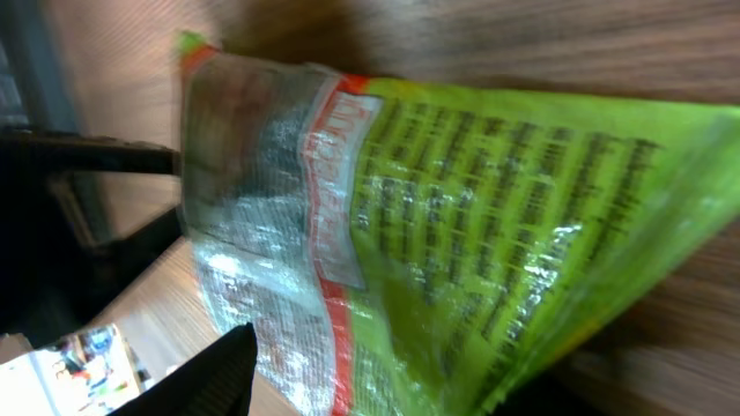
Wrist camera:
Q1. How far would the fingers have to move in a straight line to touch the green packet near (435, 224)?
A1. 38 mm.

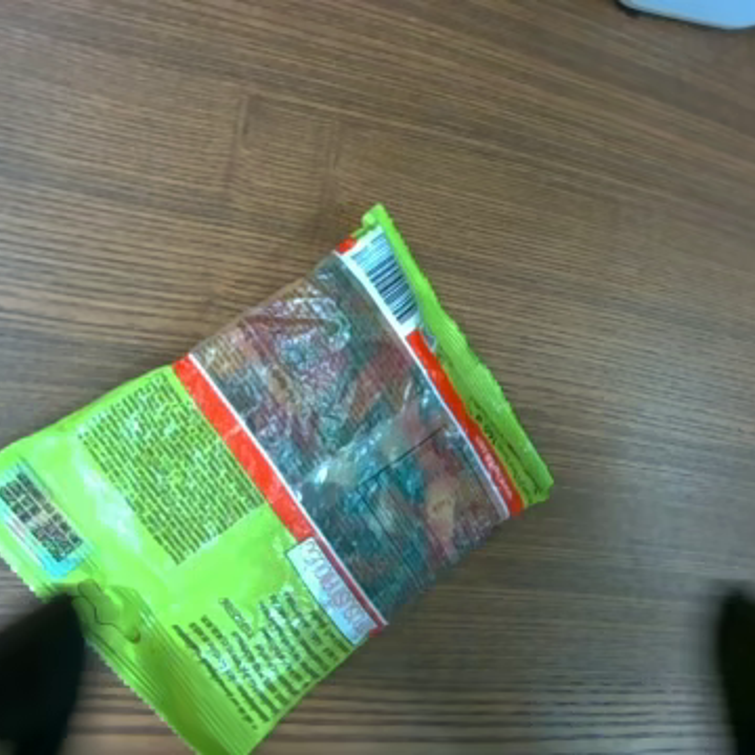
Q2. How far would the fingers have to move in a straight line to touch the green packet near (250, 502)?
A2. 162 mm.

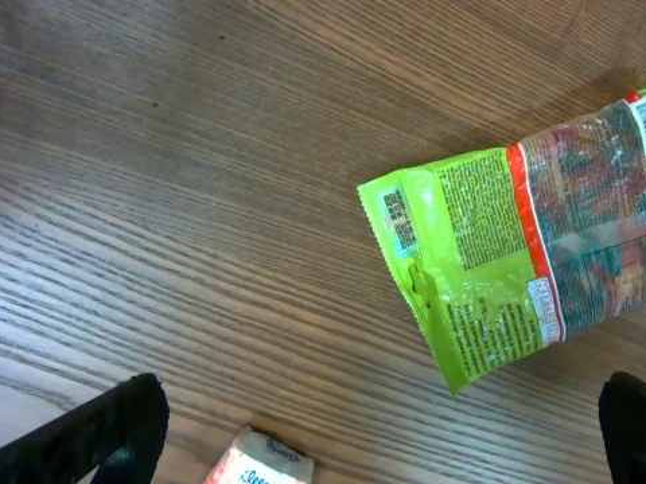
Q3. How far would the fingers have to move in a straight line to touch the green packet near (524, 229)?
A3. 175 mm.

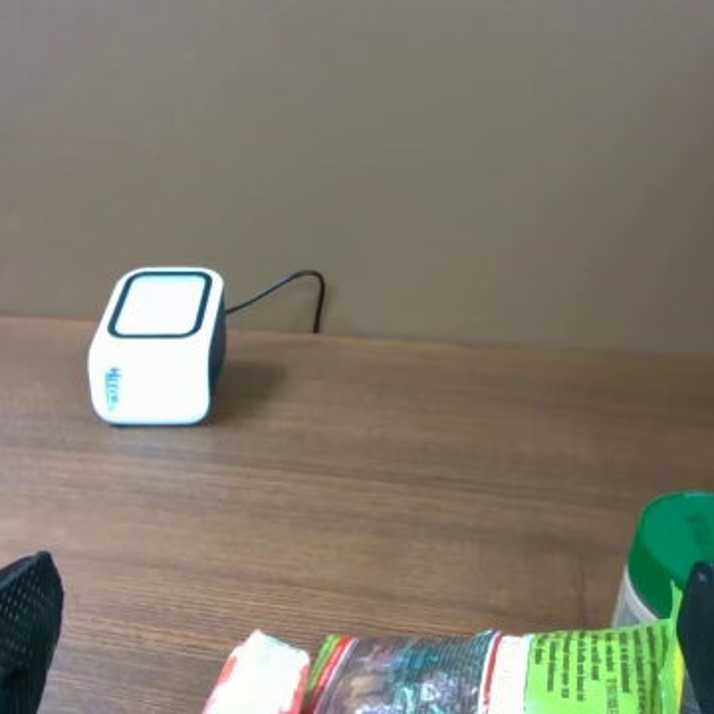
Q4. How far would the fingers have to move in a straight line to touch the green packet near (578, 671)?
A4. 164 mm.

